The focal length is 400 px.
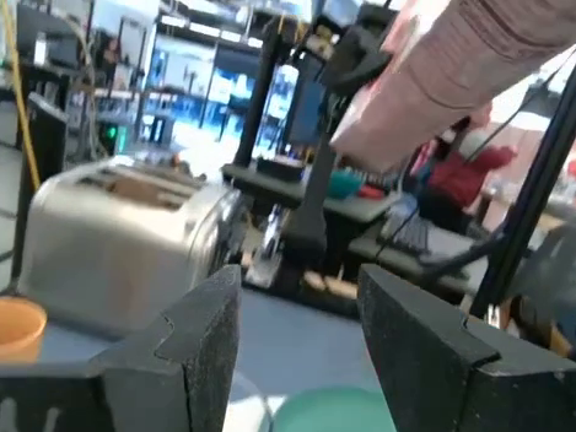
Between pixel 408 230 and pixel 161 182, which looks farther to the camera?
pixel 408 230

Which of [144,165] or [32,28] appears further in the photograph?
[32,28]

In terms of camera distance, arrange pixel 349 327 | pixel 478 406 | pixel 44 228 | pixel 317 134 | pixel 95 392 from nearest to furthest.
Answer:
1. pixel 95 392
2. pixel 478 406
3. pixel 44 228
4. pixel 349 327
5. pixel 317 134

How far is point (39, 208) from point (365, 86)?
16.32 inches

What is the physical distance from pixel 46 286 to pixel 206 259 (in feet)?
0.717

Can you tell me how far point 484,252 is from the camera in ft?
2.502

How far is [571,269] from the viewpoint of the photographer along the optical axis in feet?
4.550

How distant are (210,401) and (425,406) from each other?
0.039m

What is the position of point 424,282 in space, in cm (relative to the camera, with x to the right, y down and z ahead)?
(26.4, 13.1, 78.9)

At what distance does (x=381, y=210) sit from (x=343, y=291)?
1.368 feet

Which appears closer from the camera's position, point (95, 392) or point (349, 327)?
point (95, 392)

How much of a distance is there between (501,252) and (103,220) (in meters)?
0.713

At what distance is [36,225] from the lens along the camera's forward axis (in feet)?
1.581

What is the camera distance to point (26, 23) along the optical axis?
406.0cm

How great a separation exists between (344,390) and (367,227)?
2.267 ft

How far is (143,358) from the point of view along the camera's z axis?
2.26 inches

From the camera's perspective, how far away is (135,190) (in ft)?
1.698

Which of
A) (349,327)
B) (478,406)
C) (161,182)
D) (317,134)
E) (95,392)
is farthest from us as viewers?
(317,134)

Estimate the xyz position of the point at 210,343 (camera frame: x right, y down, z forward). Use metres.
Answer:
(-0.014, 0.023, 0.072)

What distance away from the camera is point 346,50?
1.199 feet

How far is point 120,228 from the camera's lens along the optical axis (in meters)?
0.480

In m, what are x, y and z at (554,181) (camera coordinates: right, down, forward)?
(0.492, -0.065, 0.759)

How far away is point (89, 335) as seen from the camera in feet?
1.692
